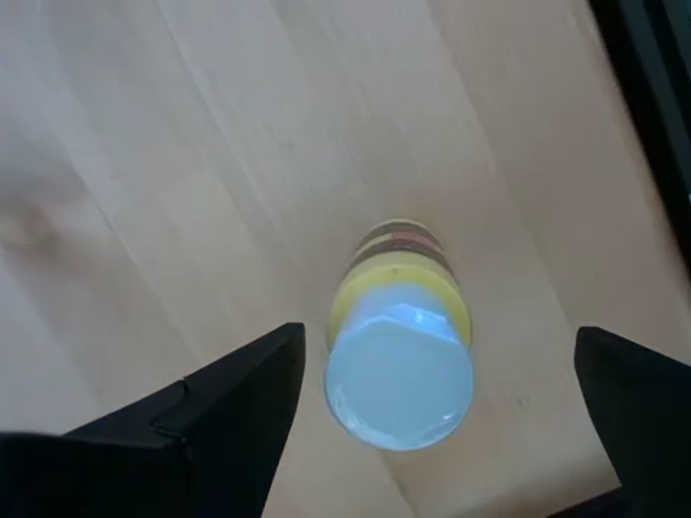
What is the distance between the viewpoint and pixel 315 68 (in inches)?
6.56

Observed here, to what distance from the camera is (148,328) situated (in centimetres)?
19.5

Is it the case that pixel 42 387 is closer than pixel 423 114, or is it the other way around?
pixel 423 114

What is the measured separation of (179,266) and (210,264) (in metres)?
0.013

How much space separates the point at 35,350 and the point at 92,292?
0.037 meters

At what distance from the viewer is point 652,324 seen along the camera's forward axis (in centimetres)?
17.2

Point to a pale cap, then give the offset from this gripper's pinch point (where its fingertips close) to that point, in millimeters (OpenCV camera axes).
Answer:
[399,353], offset (-13, -4, -27)

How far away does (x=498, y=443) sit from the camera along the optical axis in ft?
0.618

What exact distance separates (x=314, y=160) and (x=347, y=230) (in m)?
0.029

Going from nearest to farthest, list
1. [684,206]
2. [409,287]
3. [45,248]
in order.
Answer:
[409,287] → [684,206] → [45,248]

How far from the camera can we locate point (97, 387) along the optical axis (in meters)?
0.203

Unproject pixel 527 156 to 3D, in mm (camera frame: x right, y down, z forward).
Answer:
(67, -38, 165)

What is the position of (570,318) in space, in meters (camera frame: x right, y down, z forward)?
(0.089, 0.024, 0.175)

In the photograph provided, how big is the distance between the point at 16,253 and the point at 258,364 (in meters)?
0.159

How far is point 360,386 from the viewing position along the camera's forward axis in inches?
3.23

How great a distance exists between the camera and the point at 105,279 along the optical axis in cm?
19.2

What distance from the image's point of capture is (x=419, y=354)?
0.080m

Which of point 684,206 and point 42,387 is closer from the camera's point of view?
point 684,206
